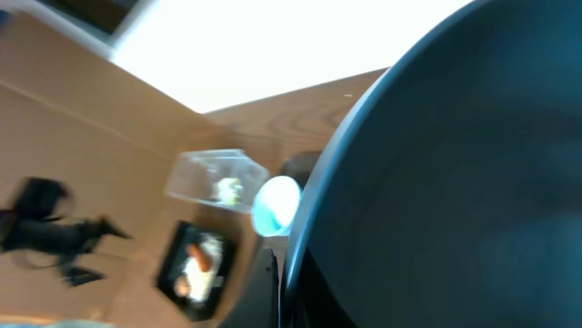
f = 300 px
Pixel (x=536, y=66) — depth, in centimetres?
about 12.3cm
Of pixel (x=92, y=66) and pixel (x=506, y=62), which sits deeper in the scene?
pixel (x=92, y=66)
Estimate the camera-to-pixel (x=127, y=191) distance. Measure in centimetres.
about 103.0cm
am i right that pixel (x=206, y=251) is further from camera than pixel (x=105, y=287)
no
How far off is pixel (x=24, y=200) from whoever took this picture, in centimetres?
about 52.6cm
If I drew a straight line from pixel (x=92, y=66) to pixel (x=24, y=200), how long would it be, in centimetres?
about 59.3cm
